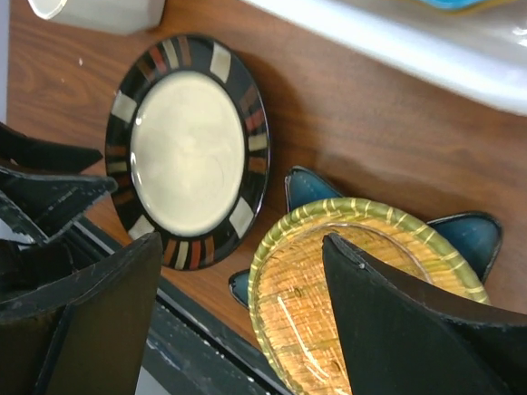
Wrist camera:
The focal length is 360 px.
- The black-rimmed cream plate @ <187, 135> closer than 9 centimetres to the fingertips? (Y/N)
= N
